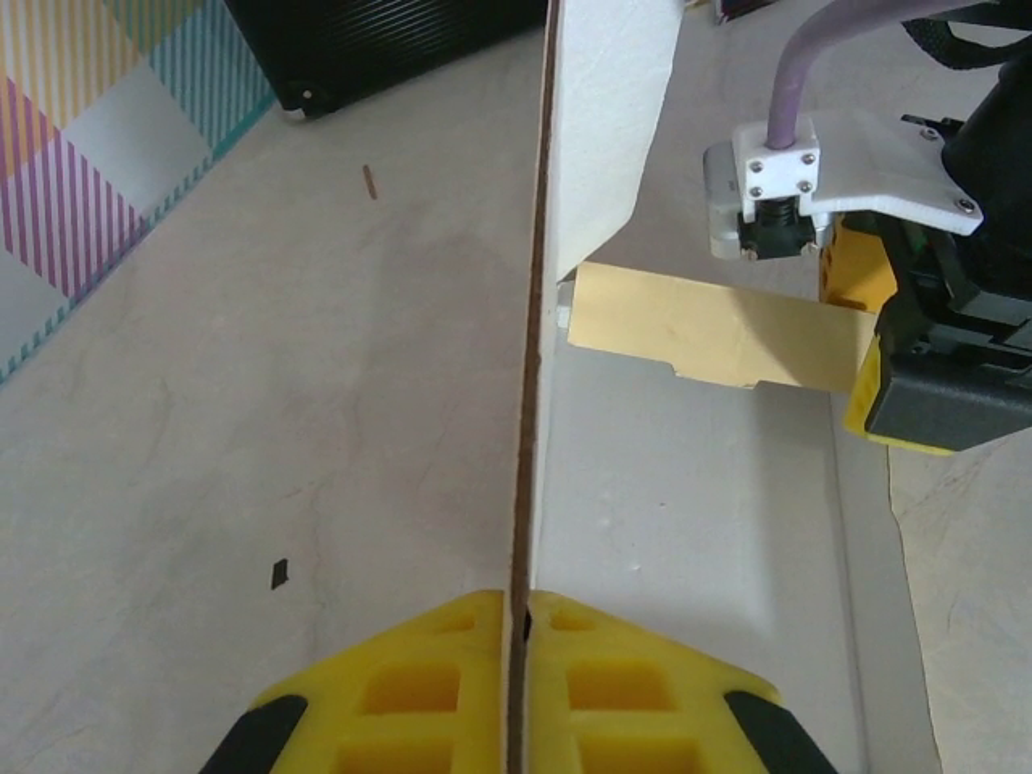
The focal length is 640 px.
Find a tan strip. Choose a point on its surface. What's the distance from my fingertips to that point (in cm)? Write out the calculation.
Where the fingertips would meet: at (512, 628), depth ≈ 9.3 cm
Tan strip: at (736, 337), depth ≈ 27.2 cm
Forward = object depth - fingertip depth = 27.2 - 9.3 = 17.9 cm
Right of the fingertips ≈ 9.8 cm
Down from the fingertips ≈ -5.7 cm
Total distance = √(forward² + right² + down²) = √(17.9² + 9.8² + (-5.7)²) = 21.2 cm
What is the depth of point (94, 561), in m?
0.359
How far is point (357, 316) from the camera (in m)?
0.415
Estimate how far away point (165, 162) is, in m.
0.523
